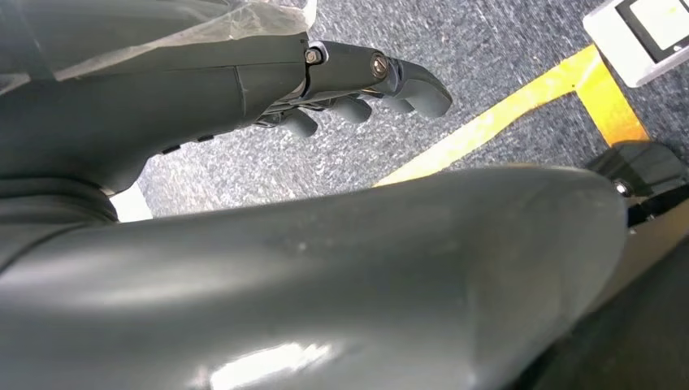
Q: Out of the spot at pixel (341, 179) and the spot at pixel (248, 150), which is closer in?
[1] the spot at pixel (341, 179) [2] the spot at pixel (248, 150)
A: 1
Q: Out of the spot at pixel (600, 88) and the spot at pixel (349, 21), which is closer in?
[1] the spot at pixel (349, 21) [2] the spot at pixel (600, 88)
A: 2
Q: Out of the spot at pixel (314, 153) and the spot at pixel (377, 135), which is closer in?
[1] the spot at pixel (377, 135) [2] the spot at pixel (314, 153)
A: 1
